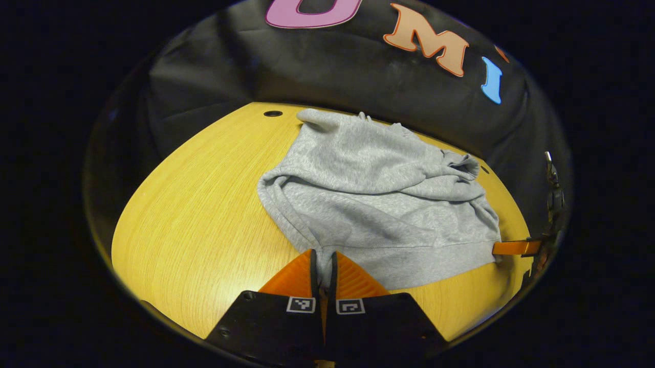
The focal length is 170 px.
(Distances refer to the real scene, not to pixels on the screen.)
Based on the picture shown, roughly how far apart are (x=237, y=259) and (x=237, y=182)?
0.125 m

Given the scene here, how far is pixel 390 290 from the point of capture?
12.7 cm

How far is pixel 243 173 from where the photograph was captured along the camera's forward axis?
226 millimetres

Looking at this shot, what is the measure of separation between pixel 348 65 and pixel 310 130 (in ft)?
1.006

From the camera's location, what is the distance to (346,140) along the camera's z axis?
0.242m

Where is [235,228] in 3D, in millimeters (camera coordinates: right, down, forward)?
(-104, 54, 160)

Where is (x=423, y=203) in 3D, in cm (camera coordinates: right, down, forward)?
(15.5, 3.1, 23.1)

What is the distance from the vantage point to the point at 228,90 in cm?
39.0

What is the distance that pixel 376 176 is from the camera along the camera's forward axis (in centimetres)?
24.0

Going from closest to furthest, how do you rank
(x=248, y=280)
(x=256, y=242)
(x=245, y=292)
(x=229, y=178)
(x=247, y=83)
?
(x=245, y=292) < (x=248, y=280) < (x=256, y=242) < (x=229, y=178) < (x=247, y=83)

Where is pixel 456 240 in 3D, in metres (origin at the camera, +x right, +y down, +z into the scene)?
(0.185, 0.089, 0.168)

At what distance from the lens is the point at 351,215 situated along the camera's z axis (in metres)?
0.188

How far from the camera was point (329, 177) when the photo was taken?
23.1cm

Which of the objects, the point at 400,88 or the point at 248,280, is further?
the point at 400,88

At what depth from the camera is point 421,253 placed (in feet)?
0.507

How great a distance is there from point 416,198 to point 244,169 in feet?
0.918

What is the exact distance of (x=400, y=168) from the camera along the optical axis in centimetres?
25.6

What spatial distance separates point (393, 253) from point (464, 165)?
0.272 metres

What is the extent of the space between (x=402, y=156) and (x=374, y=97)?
0.310 metres

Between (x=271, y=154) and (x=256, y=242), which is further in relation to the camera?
(x=271, y=154)

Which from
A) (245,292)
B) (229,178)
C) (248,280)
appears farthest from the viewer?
(229,178)

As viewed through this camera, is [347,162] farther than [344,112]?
No
